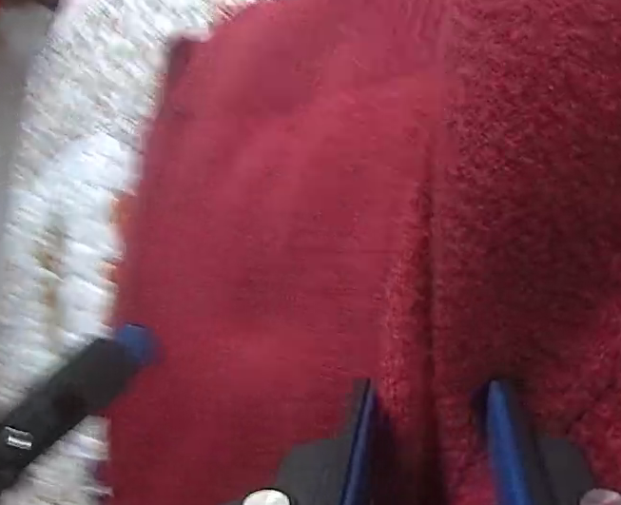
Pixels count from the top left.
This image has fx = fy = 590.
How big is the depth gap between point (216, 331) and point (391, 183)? 6.6 cm
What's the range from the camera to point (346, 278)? 18.8 cm
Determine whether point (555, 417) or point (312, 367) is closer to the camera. point (555, 417)
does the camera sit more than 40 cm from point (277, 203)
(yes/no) no
